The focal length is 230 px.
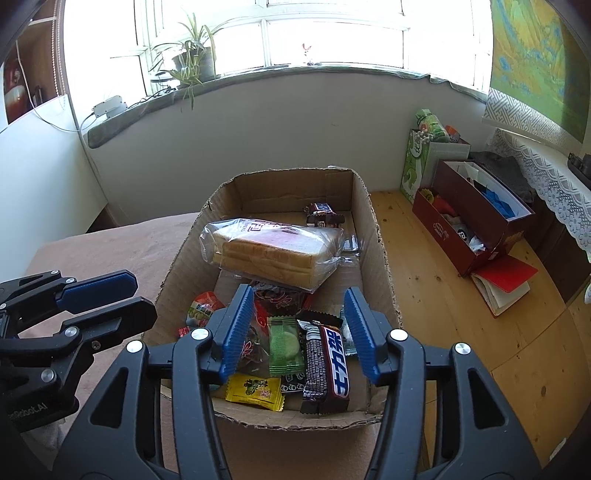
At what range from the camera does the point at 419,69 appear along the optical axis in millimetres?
1057

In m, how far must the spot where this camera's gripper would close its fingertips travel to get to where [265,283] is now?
0.062

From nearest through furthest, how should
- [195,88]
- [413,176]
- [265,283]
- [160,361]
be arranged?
[160,361]
[265,283]
[195,88]
[413,176]

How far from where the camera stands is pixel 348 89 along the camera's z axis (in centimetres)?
55.0

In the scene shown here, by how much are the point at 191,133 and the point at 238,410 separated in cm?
69.4

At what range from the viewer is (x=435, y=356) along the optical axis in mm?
66

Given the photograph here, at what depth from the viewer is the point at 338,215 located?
23.6cm

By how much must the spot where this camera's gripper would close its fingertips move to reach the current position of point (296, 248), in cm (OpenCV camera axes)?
(-0.1, -2.5, 4.1)

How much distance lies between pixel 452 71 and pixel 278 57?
4.040 ft

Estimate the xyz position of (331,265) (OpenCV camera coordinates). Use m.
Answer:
(0.025, 0.023, 0.161)

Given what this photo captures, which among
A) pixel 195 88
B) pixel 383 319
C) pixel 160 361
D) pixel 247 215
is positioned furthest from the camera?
pixel 195 88

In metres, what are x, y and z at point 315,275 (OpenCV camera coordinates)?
(0.014, 0.031, 0.167)

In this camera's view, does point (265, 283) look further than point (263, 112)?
No

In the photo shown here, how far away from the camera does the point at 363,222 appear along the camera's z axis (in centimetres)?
23.0

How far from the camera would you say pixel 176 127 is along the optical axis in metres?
0.571

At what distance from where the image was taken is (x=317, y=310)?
0.651ft

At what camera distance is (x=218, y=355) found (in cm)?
7.0

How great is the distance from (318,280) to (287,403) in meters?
0.100

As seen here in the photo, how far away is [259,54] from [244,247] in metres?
1.340

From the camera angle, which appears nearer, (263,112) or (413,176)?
(263,112)

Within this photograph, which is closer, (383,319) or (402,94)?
(383,319)

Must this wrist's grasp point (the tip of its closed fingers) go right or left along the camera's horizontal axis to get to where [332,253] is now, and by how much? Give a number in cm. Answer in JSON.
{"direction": "right", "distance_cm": 2.5}

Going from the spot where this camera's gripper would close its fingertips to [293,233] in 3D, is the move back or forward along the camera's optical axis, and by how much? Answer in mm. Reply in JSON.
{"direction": "forward", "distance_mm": 51}

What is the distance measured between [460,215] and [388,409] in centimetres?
65.7

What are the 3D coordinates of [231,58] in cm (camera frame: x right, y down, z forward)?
(-38.1, -102.0, 100.4)

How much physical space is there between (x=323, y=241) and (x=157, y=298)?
0.140 meters

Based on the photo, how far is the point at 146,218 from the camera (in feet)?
2.513
